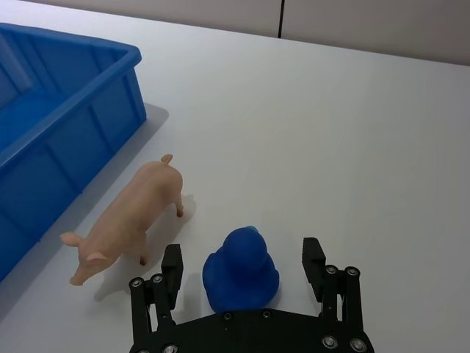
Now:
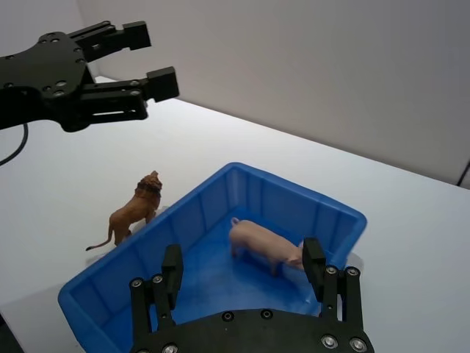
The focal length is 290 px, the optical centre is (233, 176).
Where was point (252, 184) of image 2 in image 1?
[26, 50]
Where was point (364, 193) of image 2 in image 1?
[184, 55]
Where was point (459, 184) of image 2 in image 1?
[279, 36]
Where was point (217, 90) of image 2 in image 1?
out of view
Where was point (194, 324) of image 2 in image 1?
on the gripper
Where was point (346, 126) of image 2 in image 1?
out of view
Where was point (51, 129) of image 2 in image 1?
out of view
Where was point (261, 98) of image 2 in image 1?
out of view
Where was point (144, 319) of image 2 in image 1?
on the gripper
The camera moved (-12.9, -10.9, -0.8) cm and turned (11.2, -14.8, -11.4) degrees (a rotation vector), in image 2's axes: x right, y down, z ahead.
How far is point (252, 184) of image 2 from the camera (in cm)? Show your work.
Same point in image 1: (26, 50)
Lens distortion: small
Without the rotation = (26, 50) rotated by (-11.2, 14.8, 11.4) degrees = (150, 99)
Disparity in x = 150 - 252 = -102 px
Pixels from centre = 150 - 233 = -83 px
Depth = (focal length · move right - pixels from centre · move ahead) / disparity = (290 · (-12.9) - (-83) · (-0.8)) / (-102) = (-3741 - 66.4) / (-102) = -3807.4 / (-102) = 37.3 cm
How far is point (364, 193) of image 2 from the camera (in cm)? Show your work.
Same point in image 1: (184, 55)
Lens distortion: small
Without the rotation = (184, 55) rotated by (-11.2, 14.8, 11.4) degrees = (278, 118)
Disparity in x = 278 - 364 = -86 px
Pixels from centre = 278 - 233 = 45 px
Depth = (focal length · move right - pixels from centre · move ahead) / disparity = (290 · (-12.9) - 45 · (-0.8)) / (-86) = (-3741 - (-36)) / (-86) = -3705 / (-86) = 43.1 cm
